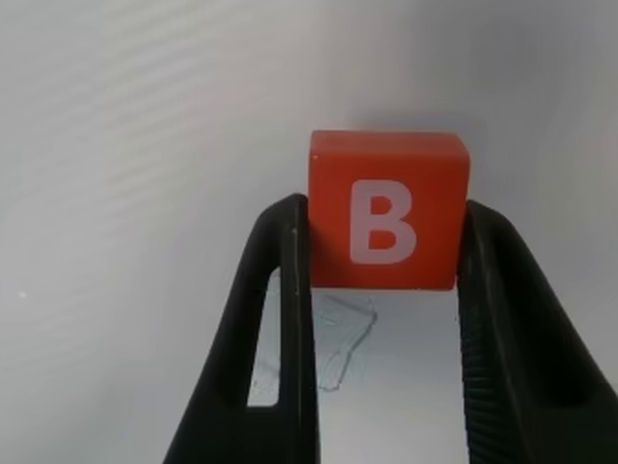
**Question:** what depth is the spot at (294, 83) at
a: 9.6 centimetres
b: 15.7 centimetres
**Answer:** b: 15.7 centimetres

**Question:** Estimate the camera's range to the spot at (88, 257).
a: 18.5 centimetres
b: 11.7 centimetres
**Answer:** a: 18.5 centimetres

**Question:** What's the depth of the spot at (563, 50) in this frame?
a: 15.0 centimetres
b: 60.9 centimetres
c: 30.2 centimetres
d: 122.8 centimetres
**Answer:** a: 15.0 centimetres

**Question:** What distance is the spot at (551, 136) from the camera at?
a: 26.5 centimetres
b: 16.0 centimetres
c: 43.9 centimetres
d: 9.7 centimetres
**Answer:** b: 16.0 centimetres

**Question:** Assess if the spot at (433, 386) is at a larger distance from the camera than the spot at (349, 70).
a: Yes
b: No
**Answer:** a: Yes

